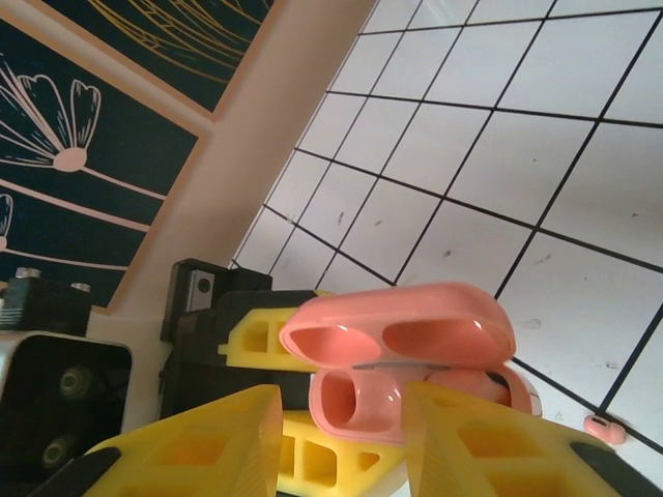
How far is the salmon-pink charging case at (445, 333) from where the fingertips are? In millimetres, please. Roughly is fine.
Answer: 29 mm
